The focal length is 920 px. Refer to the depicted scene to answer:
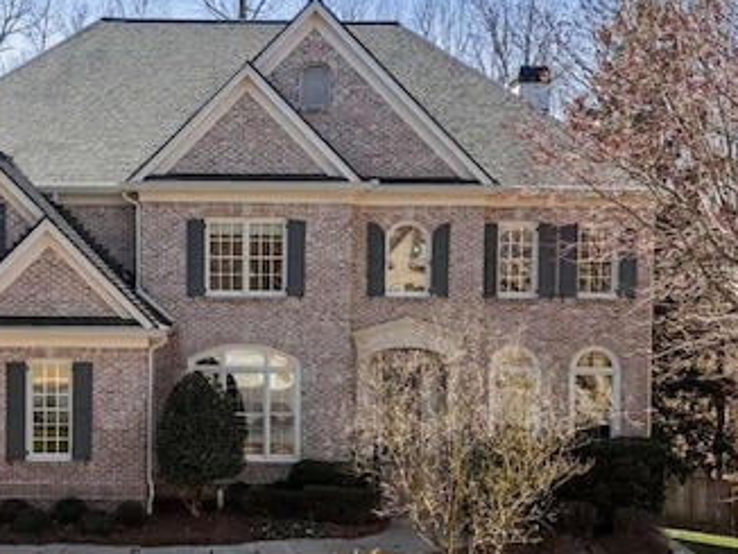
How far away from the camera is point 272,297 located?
1851 cm

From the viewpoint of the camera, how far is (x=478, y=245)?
64.6 ft

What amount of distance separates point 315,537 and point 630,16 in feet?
31.4

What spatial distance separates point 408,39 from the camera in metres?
23.4

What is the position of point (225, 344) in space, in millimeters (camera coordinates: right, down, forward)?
(-2915, 1371, 18386)

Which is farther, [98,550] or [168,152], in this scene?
[168,152]

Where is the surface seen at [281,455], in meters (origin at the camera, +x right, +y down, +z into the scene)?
(-1.78, 3.62, 18.45)

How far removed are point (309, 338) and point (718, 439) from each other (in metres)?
11.0

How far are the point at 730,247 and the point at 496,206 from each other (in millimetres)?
10215

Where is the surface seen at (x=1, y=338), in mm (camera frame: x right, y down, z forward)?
(-6511, 1073, 15699)

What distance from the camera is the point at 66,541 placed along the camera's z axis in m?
14.7

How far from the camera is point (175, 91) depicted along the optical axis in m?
21.1

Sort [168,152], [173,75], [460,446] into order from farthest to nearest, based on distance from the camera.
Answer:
1. [173,75]
2. [168,152]
3. [460,446]

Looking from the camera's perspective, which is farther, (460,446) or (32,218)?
(32,218)

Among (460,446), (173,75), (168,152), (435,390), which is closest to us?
(460,446)

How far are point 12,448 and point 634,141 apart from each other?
37.5 ft

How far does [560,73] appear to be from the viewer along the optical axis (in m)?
14.5

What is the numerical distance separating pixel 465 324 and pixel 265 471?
5084 mm

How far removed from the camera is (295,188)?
18.3 m

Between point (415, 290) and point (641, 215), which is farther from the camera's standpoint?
point (415, 290)

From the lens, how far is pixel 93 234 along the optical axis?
18.8 m

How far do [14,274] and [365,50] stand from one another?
840cm

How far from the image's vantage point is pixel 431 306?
64.0 ft
